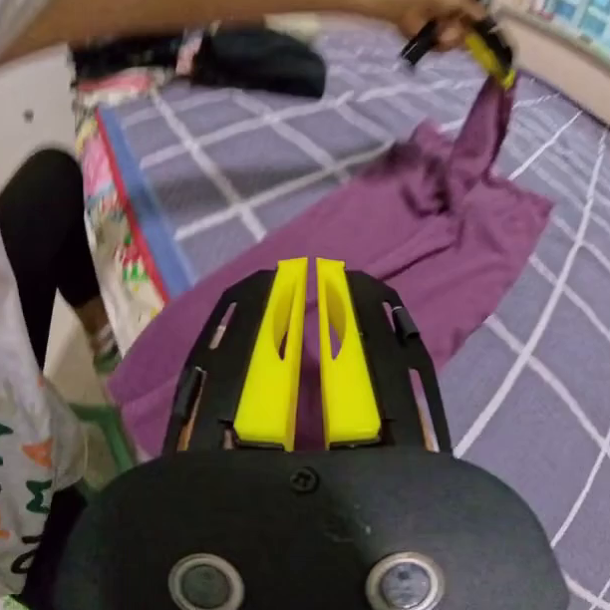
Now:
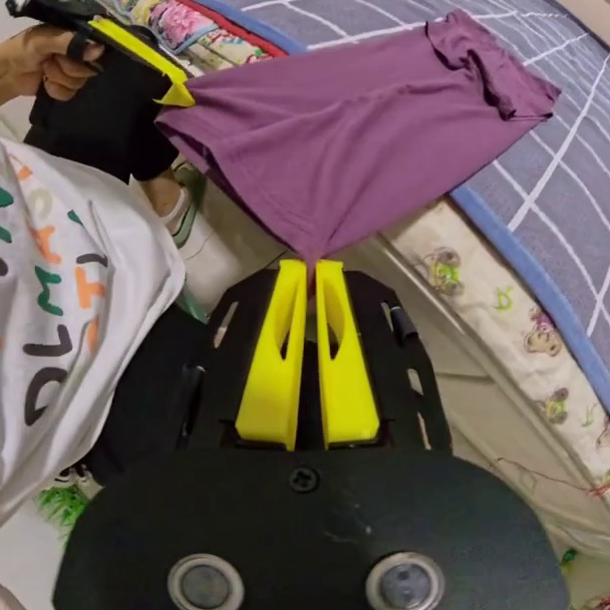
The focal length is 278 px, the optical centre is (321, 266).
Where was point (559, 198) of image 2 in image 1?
[513, 434]
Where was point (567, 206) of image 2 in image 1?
[524, 442]
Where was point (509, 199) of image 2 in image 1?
hidden
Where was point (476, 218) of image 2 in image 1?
hidden
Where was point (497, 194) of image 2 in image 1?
hidden
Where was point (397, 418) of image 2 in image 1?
on the gripper
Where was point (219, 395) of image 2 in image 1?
on the gripper
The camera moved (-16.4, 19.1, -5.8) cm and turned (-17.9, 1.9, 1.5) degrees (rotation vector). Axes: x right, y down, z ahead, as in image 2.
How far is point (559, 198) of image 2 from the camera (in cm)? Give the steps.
In image 1: (513, 434)
Lens distortion: too large to triangulate
Depth by eye ≈ 31.8 cm
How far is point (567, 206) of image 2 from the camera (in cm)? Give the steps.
In image 1: (524, 442)
Lens distortion: too large to triangulate
Depth by eye ≈ 31.6 cm
